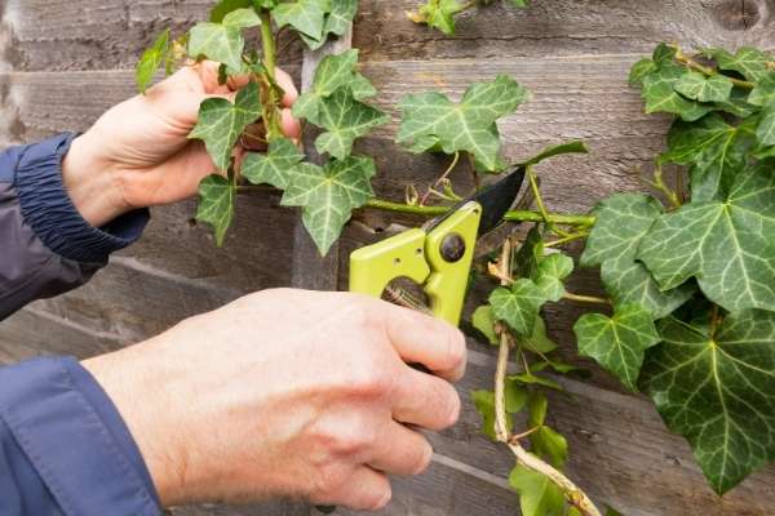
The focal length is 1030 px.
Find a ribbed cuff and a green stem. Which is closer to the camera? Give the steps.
Ribbed cuff: pixel (62, 209), depth ≈ 68.0 cm
Green stem: pixel (506, 217), depth ≈ 55.7 cm
Depths: 55.7 < 68.0
Closer: green stem
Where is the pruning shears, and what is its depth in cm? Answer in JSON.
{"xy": [437, 250], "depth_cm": 51.2}
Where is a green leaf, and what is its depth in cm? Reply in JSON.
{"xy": [461, 120], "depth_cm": 53.9}
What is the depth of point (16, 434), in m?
0.46
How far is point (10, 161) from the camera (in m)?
0.69
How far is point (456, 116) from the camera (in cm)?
54.0
